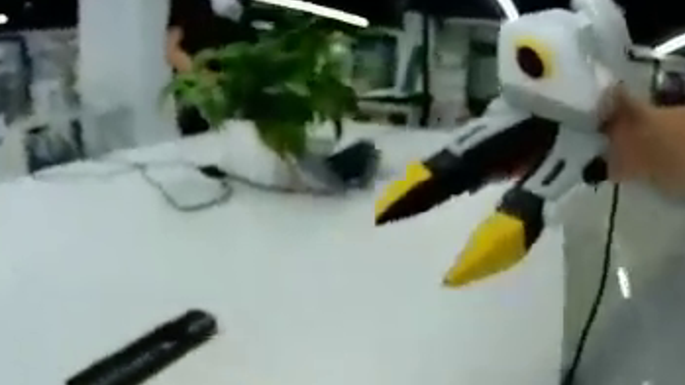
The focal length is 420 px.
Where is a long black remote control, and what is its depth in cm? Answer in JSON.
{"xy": [105, 382], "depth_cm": 28.6}
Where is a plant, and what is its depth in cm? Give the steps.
Position in the image: (283, 81)
Edges: (243, 42), (304, 152)
Size in pixels = sqrt((304 - 243)^2 + (152 - 42)^2) = 126 px
Actual size ≈ 24.1 cm
Distance from the camera = focal length * actual size / size in pixels = 420 * 24.1 / 126 = 80.3 cm
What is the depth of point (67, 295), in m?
0.414
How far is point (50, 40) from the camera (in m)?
2.524
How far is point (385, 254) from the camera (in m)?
0.528
